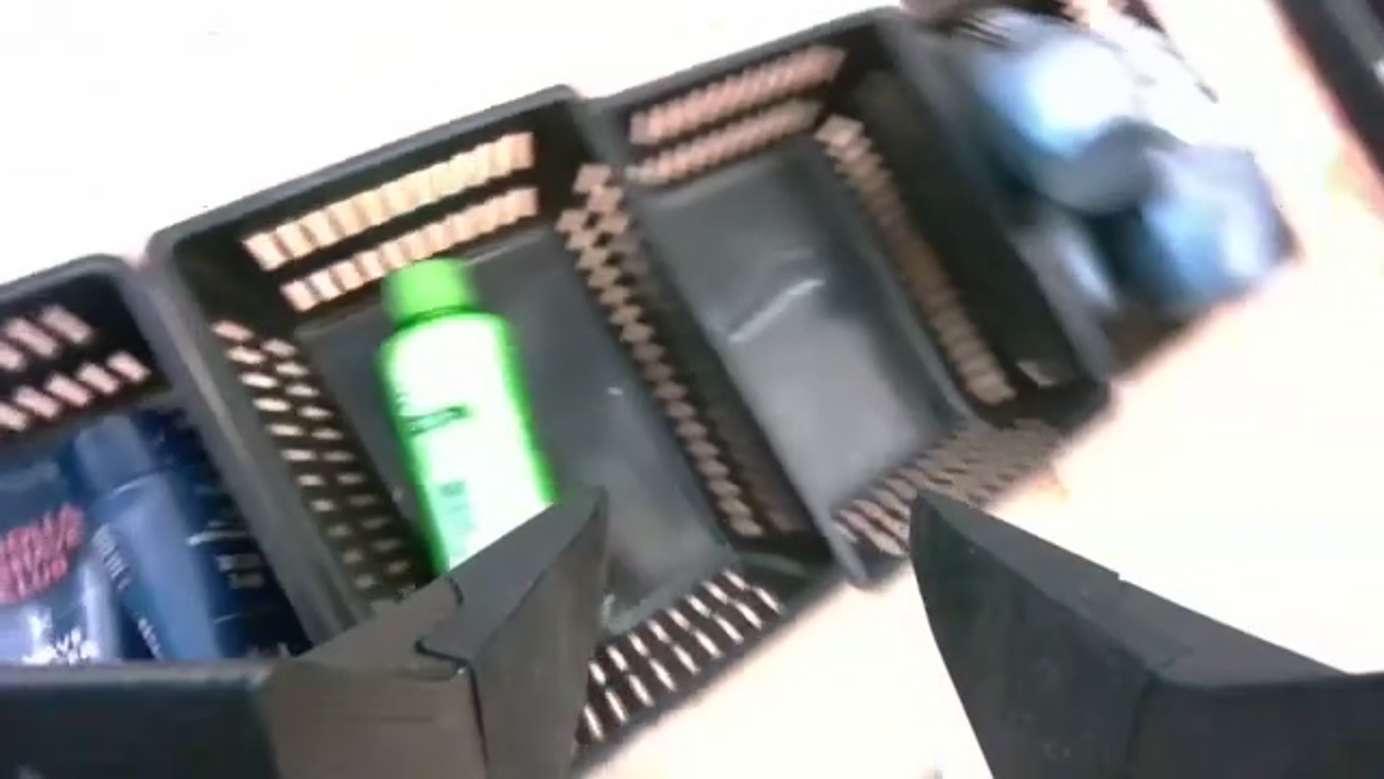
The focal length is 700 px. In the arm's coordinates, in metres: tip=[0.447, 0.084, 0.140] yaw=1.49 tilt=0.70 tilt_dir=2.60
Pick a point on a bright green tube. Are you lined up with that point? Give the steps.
Bright green tube: pixel (461, 423)
Spot straight below the gripper: (595, 554)
Error right in the image ≈ -0.045 m
Error up in the image ≈ 0.033 m
Image right, in the arm's axes = (cos(yaw), sin(yaw)) = (cos(1.49), sin(1.49)) = (0.081, 0.997)
Image up, in the arm's axes = (-sin(yaw), cos(yaw)) = (-0.997, 0.081)
Move = error right × image right + error up × image up = -0.045 × (0.081, 0.997) + 0.033 × (-0.997, 0.081) = (-0.037, -0.042) m
Target = tip + move = (0.447, 0.084) + (-0.037, -0.042) = (0.410, 0.042) m
Length of the move = √((-0.037)² + (-0.042)²) = 0.056 m
Lined up (within 0.02 m)? 0.056 ≥ 0.02, so no
